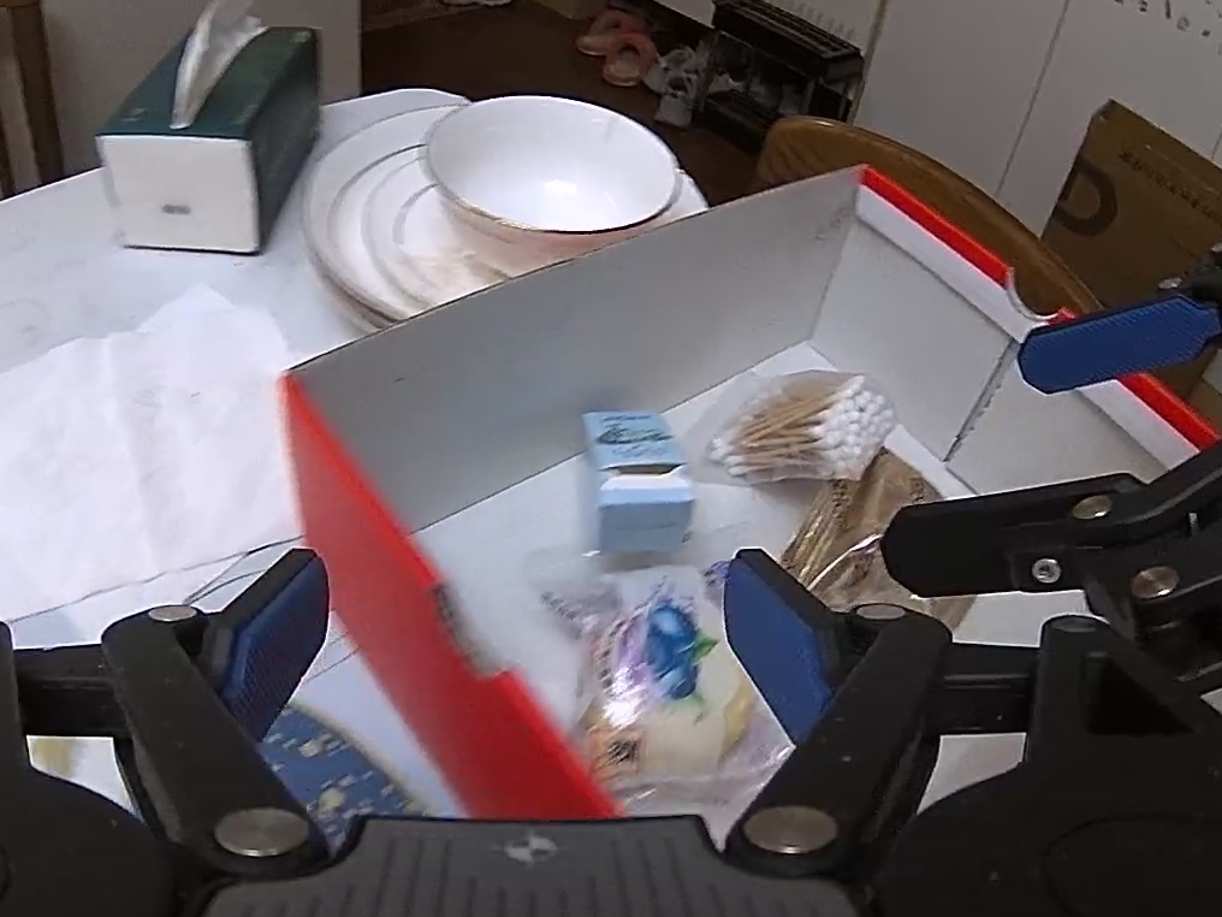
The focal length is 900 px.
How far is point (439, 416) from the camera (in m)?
0.313
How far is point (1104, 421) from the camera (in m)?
0.313
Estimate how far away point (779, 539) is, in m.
0.358
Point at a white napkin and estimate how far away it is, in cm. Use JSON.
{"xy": [126, 459], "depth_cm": 35.5}
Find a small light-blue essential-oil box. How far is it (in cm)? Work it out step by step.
Location: (634, 463)
Endpoints: (587, 483), (691, 478)
Apparent size = sqrt((691 - 587)^2 + (483 - 478)^2) = 104 px
True size ≈ 3.2 cm
Distance from the camera = focal length * true size / apparent size = 900 * 3.2 / 104 = 27.7 cm
